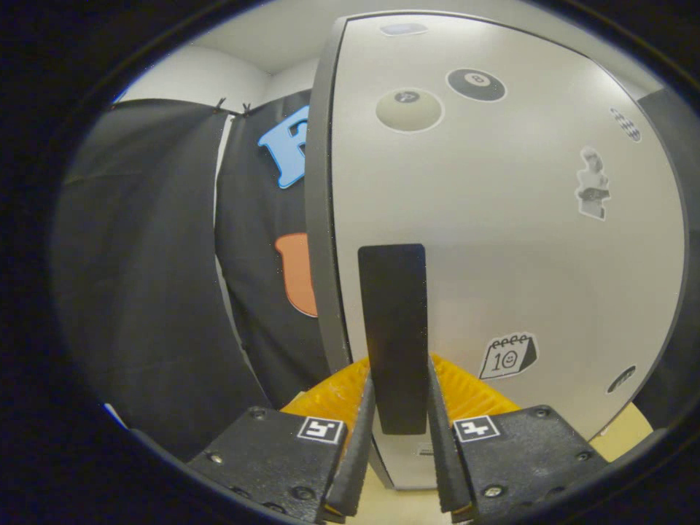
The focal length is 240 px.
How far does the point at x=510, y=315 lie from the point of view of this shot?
0.113 meters, roughly.
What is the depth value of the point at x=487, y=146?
It's 0.109 meters away.
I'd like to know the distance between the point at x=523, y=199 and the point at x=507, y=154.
Best guess: 0.035 meters.
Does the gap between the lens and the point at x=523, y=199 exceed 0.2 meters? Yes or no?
No.
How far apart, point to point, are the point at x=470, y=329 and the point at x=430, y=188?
Best guess: 0.097 meters.
